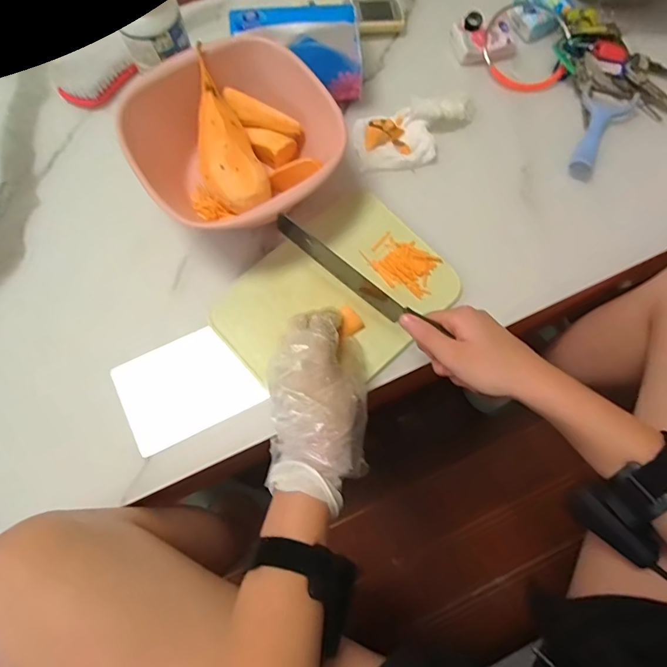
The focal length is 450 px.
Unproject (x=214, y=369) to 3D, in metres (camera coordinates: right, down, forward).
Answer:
(-0.135, 0.041, 0.503)

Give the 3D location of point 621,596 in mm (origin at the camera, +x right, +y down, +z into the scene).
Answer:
(226, 206, 350)

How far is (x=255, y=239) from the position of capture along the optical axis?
0.522 m

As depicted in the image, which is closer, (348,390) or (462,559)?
(348,390)

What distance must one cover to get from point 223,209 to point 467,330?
1.006 feet

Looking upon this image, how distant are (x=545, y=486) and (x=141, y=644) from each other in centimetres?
66.0

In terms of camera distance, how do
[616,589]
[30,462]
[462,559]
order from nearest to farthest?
[616,589] → [30,462] → [462,559]

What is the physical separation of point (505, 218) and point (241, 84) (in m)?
0.355

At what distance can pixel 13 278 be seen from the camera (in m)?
0.513

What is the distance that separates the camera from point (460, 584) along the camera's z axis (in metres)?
0.743

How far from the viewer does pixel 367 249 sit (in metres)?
0.523

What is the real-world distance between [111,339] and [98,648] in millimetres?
314

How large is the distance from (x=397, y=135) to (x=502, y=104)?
154mm

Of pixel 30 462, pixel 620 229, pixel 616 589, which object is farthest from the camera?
pixel 620 229

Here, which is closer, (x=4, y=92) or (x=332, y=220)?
(x=332, y=220)

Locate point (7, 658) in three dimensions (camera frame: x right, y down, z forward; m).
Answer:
(-0.215, 0.215, 0.294)

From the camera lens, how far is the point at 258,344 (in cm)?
48.3

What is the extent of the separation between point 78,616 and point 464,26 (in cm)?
75.6

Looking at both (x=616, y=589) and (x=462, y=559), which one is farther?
(x=462, y=559)

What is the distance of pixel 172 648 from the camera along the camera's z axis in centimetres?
30.4

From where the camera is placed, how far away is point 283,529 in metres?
0.330

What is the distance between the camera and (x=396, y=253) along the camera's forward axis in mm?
510

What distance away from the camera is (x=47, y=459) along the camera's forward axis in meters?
0.468
